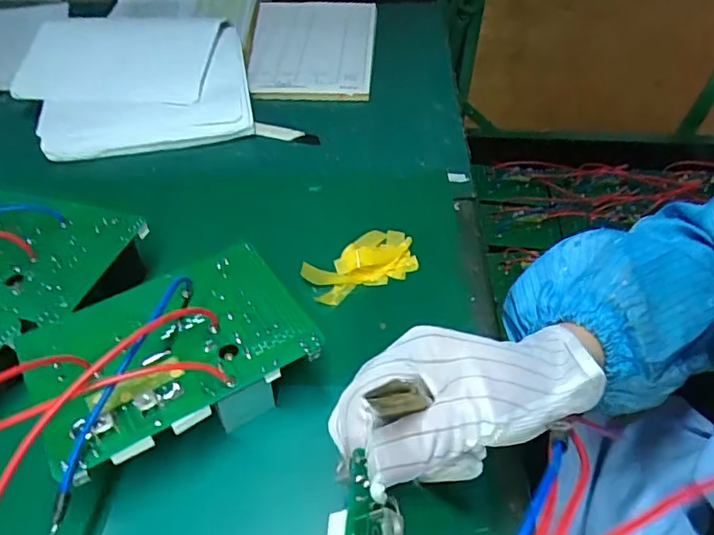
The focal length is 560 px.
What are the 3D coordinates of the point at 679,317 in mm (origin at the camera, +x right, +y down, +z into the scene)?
(175, 27, 306)

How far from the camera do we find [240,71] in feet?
2.055

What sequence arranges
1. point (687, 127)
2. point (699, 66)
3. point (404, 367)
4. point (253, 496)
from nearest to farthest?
point (404, 367) < point (253, 496) < point (699, 66) < point (687, 127)

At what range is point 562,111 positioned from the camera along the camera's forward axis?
986 mm

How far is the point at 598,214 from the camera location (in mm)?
977

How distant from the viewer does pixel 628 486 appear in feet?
1.259

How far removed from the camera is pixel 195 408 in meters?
0.313

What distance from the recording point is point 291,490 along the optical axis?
33.6 centimetres

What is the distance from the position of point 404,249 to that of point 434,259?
0.027 meters

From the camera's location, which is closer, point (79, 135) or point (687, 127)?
point (79, 135)

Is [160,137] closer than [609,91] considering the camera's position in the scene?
Yes

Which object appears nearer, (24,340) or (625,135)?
(24,340)

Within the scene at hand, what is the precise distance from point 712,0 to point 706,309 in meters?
0.743

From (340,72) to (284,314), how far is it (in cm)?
81.1

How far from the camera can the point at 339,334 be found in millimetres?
416

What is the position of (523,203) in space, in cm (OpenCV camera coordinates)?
(30.2, -11.6, 101.8)

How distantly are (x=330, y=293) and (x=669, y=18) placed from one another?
2.457 ft

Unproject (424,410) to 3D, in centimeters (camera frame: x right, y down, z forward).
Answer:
(2.8, 6.0, 23.6)

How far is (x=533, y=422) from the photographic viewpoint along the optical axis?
0.248 metres

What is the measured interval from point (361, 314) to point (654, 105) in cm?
82.8

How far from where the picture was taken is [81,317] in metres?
0.359

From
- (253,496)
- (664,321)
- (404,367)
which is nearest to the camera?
(404,367)
